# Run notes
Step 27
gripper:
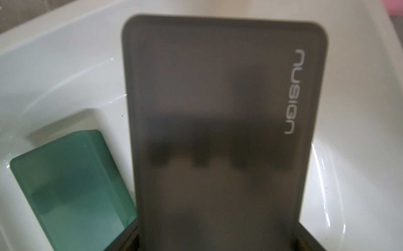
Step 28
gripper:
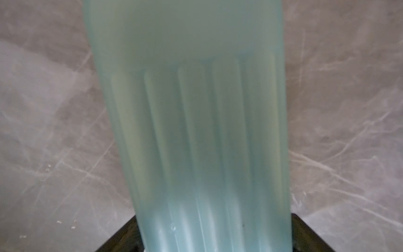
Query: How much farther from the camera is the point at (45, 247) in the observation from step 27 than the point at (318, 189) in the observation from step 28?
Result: 97 mm
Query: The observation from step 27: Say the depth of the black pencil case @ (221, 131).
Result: approximately 64 mm
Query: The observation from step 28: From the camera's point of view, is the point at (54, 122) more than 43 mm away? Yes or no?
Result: yes
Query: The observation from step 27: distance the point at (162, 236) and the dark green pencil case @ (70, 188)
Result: approximately 130 mm
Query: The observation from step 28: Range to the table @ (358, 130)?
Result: approximately 82 mm
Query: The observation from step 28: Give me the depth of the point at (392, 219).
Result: approximately 88 mm
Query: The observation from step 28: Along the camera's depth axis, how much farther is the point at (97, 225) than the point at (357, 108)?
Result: approximately 28 mm
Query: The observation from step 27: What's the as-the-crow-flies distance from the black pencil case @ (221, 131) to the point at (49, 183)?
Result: approximately 180 mm
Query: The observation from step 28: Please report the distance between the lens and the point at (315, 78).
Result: approximately 80 mm
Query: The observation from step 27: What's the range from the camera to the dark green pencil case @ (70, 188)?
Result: approximately 157 mm
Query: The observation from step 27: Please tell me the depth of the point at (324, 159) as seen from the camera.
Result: approximately 157 mm
